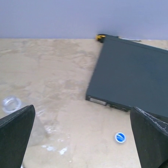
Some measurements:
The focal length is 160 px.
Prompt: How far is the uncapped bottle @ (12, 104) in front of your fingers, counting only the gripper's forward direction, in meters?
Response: 0.086

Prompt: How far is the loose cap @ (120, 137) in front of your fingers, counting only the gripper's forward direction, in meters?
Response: 0.107

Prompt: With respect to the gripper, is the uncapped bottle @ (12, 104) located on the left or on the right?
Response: left

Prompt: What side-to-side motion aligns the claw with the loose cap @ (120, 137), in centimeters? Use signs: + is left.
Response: -9.3

